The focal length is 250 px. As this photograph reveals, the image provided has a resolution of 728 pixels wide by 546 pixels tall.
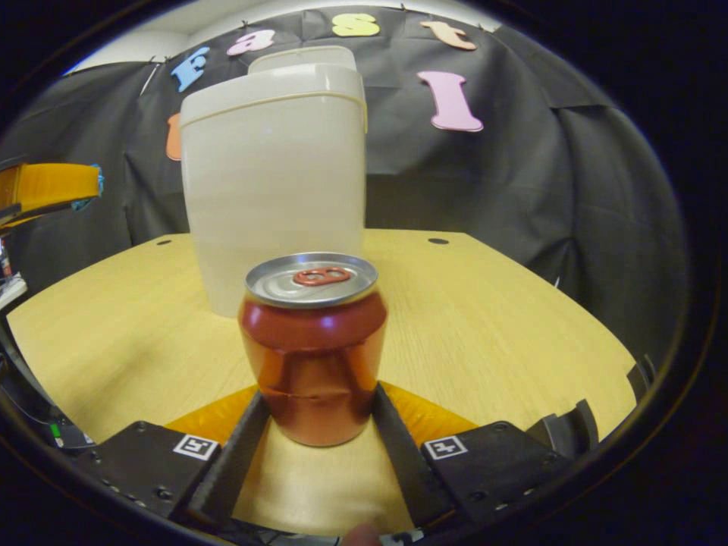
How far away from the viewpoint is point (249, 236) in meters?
0.209

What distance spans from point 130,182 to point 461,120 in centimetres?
137.4

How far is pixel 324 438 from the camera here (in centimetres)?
10.1

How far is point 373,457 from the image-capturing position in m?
0.100

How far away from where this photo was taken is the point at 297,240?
214 mm

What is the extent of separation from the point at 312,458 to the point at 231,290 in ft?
0.672

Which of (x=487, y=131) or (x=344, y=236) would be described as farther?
(x=487, y=131)

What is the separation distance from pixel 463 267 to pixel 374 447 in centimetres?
39.4

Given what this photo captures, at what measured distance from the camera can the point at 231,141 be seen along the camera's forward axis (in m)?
0.165

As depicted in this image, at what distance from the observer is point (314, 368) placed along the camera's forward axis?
0.263 feet

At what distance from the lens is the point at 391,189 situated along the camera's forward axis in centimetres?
68.1

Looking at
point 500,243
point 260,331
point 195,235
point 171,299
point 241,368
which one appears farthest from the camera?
point 500,243

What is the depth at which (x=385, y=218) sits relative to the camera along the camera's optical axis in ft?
2.380

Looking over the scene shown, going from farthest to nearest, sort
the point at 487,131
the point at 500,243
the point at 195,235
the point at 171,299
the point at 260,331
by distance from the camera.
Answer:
the point at 500,243
the point at 487,131
the point at 171,299
the point at 195,235
the point at 260,331

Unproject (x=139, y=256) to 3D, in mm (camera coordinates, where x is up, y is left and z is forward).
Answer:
(66, 645, 479)

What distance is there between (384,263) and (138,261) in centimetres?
63.7

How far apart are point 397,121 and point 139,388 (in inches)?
33.03

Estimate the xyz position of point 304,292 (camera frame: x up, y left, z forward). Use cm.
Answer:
(-0.8, 2.1, 8.3)

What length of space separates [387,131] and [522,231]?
54.8 cm

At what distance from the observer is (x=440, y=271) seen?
409 mm

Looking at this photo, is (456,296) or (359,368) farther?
(456,296)

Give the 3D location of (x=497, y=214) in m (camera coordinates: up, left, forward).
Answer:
(0.213, -0.437, 0.672)

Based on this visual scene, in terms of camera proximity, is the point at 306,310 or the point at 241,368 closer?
the point at 306,310
